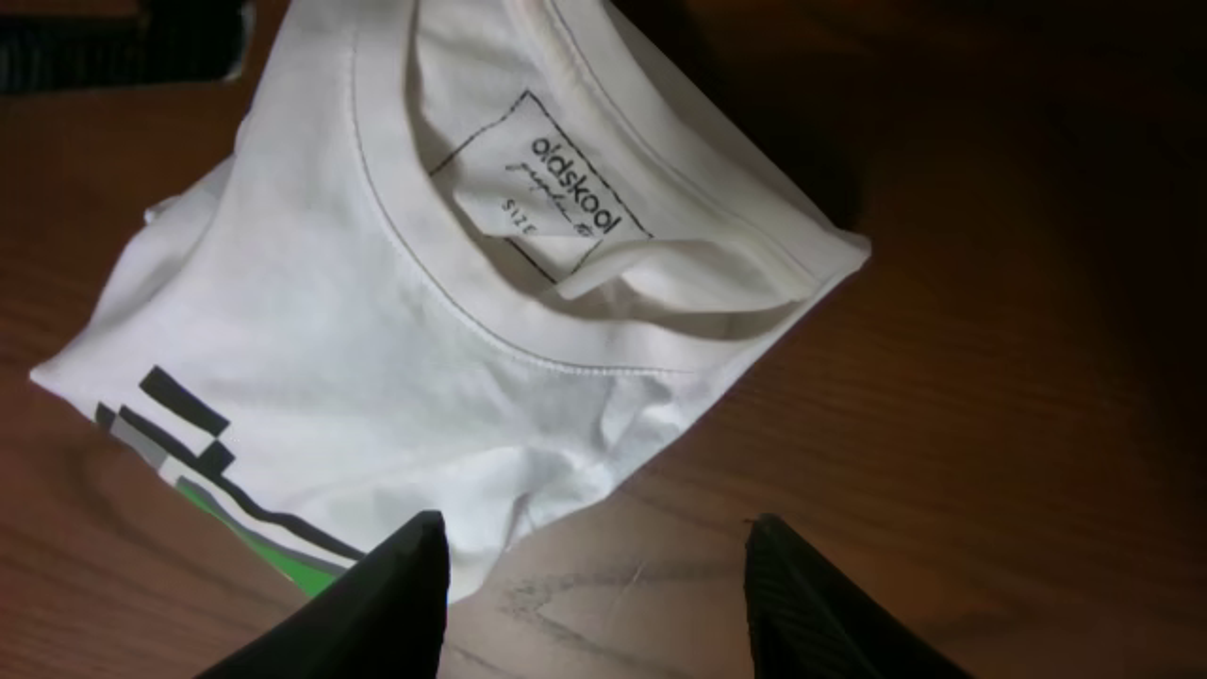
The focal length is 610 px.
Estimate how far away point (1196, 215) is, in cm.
20.6
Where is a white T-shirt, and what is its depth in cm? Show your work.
Pixel: (493, 255)
Edge pixels: (241, 130), (656, 451)
Size in pixels = √((656 - 241)² + (451 - 130)²) = 525 px
Real size ≈ 14.7 cm
Depth = focal length · real size / size in pixels = 610 · 14.7 / 525 = 17.1 cm
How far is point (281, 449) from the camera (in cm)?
18.0
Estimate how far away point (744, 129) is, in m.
0.21
